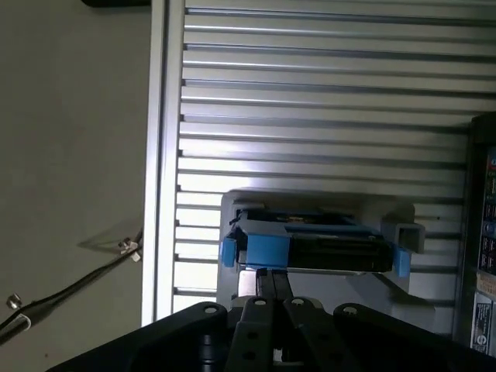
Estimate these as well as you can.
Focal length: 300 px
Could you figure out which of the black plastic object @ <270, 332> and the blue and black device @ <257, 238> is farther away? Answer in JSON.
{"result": "blue and black device"}

